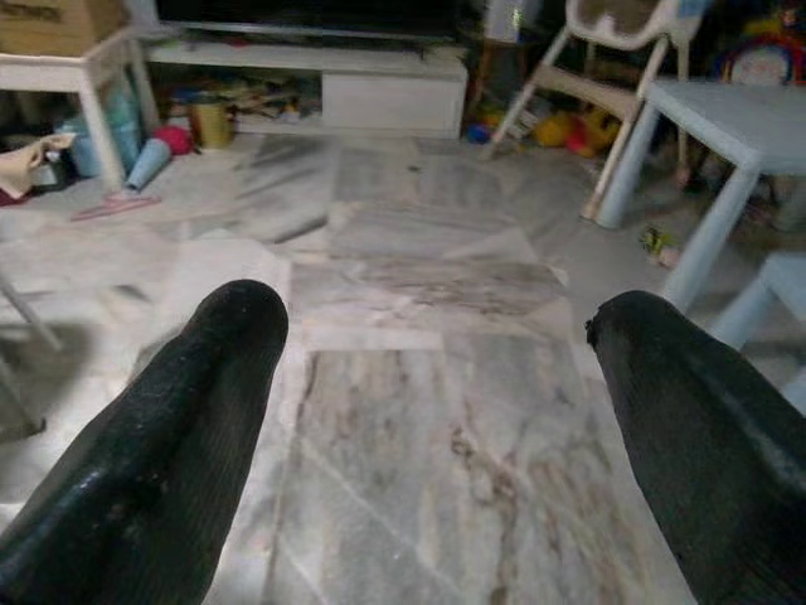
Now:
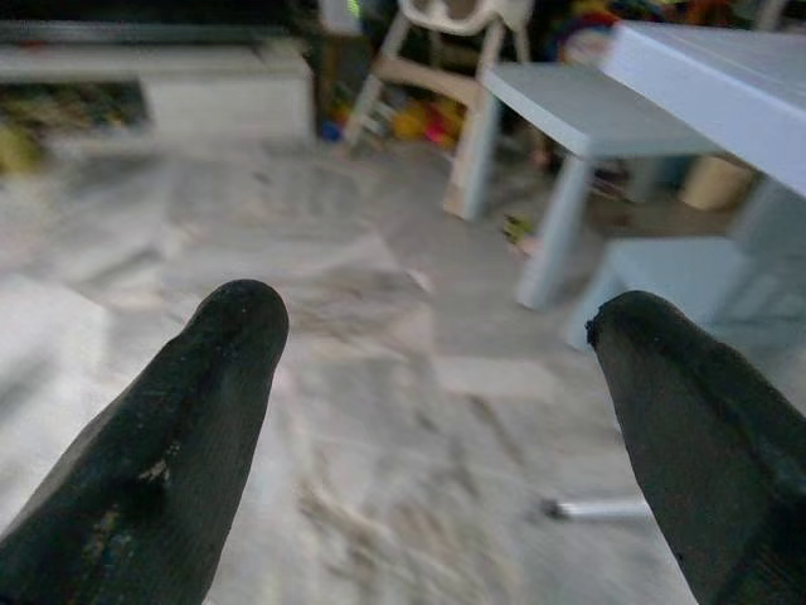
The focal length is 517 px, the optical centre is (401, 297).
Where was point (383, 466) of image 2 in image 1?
[524, 427]
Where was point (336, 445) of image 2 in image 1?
[483, 402]
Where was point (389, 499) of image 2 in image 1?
[529, 454]
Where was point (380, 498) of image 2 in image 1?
[521, 451]
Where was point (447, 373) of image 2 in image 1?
[584, 359]
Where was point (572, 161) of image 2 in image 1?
[734, 174]
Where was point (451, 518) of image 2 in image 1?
[585, 481]
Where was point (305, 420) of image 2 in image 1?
[455, 377]
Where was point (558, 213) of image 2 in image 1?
[713, 223]
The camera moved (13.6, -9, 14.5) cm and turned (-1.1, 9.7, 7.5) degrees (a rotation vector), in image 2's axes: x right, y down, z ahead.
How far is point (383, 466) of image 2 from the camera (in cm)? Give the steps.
Same point in image 1: (524, 427)
Lens distortion: small
Corrected for the turn = (524, 427) rotated by (1.1, -9.7, -7.5) degrees = (449, 402)
Shift in x = 449 - 383 = 66 px
Pixels from centre = 449 - 401 = 48 px
Depth = (focal length * move right - pixels from centre * move ahead) / shift = (517 * 13.6 - 48 * 14.5) / 66 = (7031.2 - 696) / 66 = 6335.2 / 66 = 96.0 cm
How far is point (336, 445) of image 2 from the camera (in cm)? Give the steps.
Same point in image 1: (483, 402)
Lens distortion: small
Corrected for the turn = (483, 402) rotated by (1.1, -9.7, -7.5) degrees = (407, 385)
Shift in x = 407 - 336 = 71 px
Pixels from centre = 407 - 401 = 6 px
Depth = (focal length * move right - pixels from centre * move ahead) / shift = (517 * 13.6 - 6 * 14.5) / 71 = (7031.2 - 87) / 71 = 6944.2 / 71 = 97.8 cm
